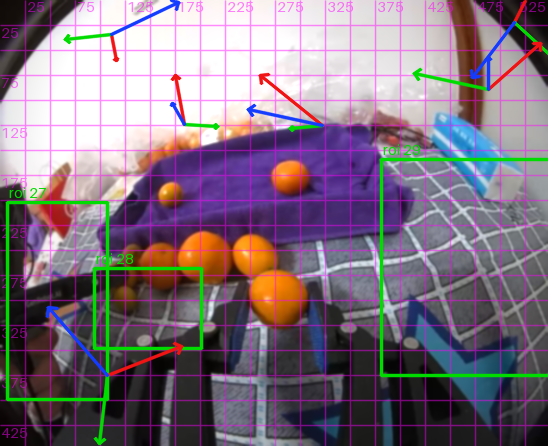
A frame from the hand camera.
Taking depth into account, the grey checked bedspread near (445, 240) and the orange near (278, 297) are 6 inches apart.
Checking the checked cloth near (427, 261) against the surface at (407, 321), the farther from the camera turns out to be the checked cloth near (427, 261).
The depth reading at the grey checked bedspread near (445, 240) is 5 inches.
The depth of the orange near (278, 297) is 4 inches.
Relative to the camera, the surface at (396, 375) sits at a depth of 2 inches.
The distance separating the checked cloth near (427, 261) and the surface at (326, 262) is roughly 3 inches.
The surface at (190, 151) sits 13 inches from the camera.
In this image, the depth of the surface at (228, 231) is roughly 7 inches.
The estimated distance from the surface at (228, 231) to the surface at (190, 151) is 9 inches.
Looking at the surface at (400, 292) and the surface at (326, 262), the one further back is the surface at (326, 262).
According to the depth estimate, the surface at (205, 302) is 6 inches from the camera.
